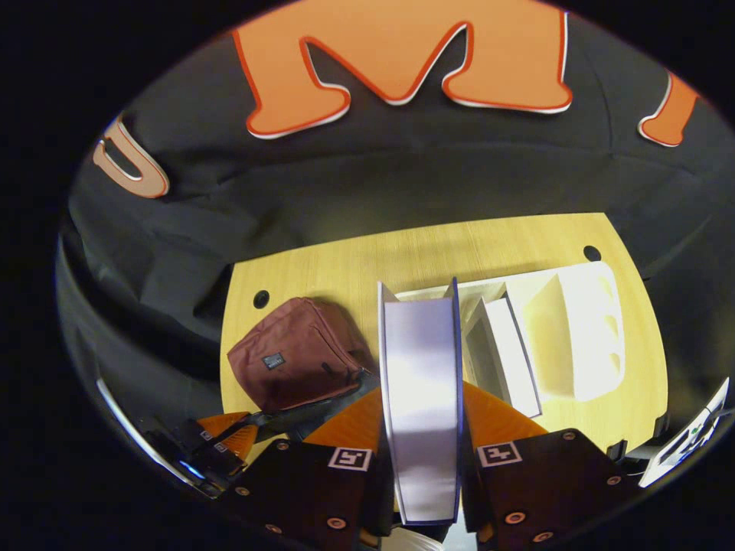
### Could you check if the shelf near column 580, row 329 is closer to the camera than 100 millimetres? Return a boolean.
False

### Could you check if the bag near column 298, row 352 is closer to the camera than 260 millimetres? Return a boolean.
False

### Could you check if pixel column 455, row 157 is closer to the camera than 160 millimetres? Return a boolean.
False

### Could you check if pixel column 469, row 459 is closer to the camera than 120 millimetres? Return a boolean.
True

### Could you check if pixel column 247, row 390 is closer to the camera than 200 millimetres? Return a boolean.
False

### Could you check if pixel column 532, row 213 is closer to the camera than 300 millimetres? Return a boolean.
False

